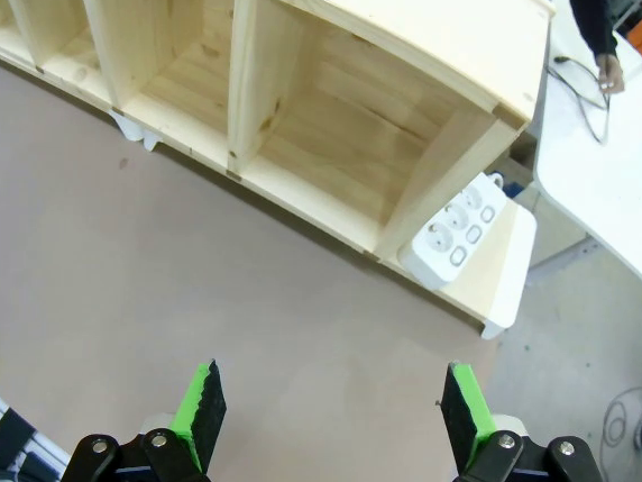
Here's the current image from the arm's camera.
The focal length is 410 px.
Q: Does pixel (615, 366) or the white side table @ (630, 206) sit farther from the camera?
A: Pixel (615, 366).
Q: Is pixel (259, 236) in excess of 1000 millimetres from the lens?
A: No.
Q: Quick one: depth of pixel (422, 408)?
A: 486 millimetres.
Q: how far between pixel (357, 87) and the white side table @ (630, 206)
A: 753 millimetres.
Q: Need depth of pixel (324, 110) from the camera.
A: 535 millimetres.
Q: Guess how far pixel (357, 87) is from the lens.
A: 515 millimetres.
Q: which is nearer, pixel (251, 93) or pixel (457, 288)
A: Pixel (251, 93).
Q: Give the 3D distance separating pixel (251, 93) and pixel (457, 288).
A: 339 millimetres.
